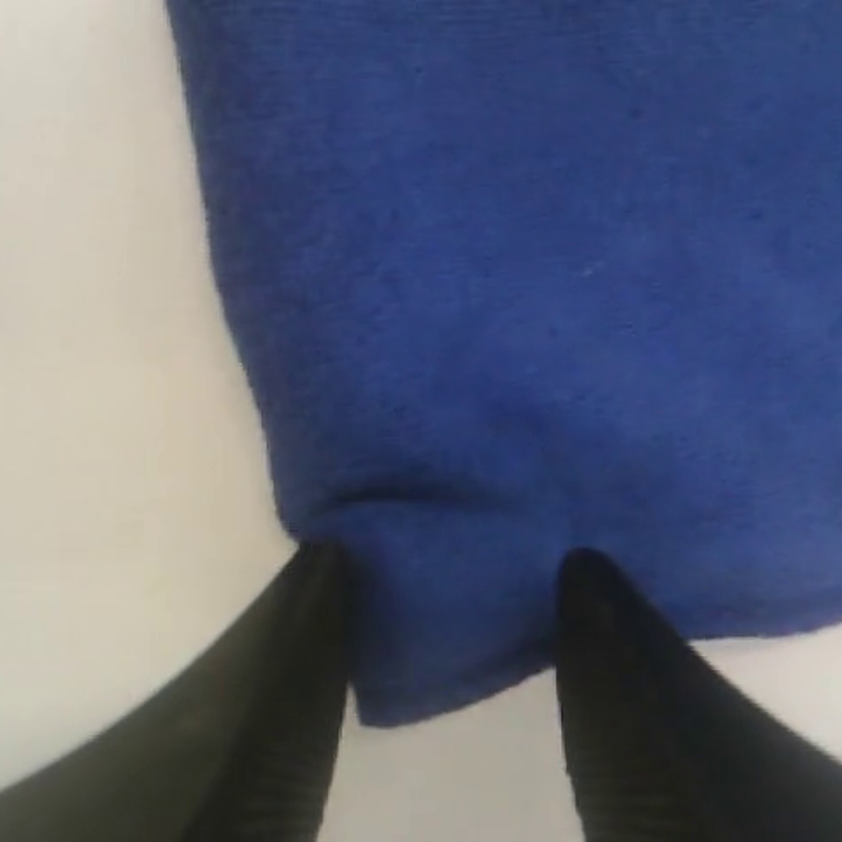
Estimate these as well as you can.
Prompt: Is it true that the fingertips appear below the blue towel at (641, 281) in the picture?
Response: Yes.

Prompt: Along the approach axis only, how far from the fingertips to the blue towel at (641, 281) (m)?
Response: 0.025

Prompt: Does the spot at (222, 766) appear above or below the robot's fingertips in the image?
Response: Below.

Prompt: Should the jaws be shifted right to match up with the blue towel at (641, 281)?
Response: Yes.

